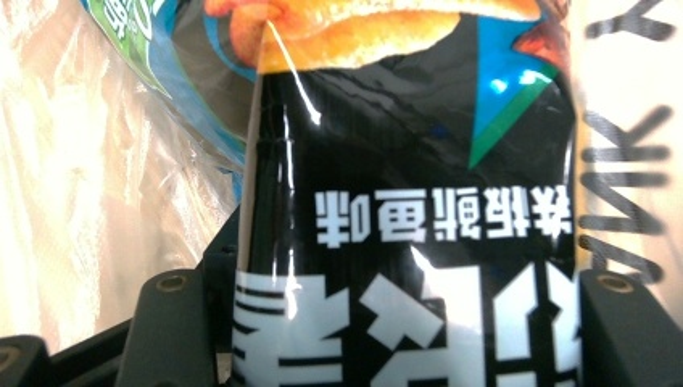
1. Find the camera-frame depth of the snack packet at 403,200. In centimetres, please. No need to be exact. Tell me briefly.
6 cm.
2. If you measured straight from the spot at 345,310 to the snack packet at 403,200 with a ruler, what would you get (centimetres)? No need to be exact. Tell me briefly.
Approximately 2 cm.
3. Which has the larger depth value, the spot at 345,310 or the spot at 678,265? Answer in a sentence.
The spot at 678,265 is the more distant one.
